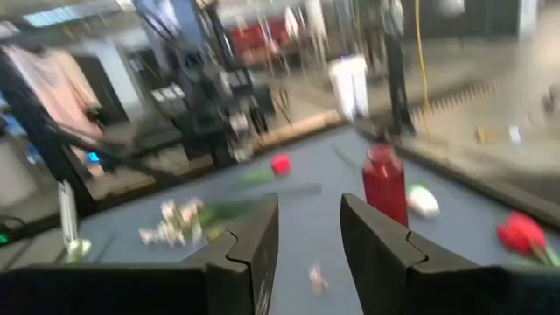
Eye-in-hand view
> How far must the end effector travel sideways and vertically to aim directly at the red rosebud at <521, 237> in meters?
Right: 0.271 metres, then down: 0.146 metres.
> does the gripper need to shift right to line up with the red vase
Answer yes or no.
Yes.
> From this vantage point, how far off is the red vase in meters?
About 0.351 metres.
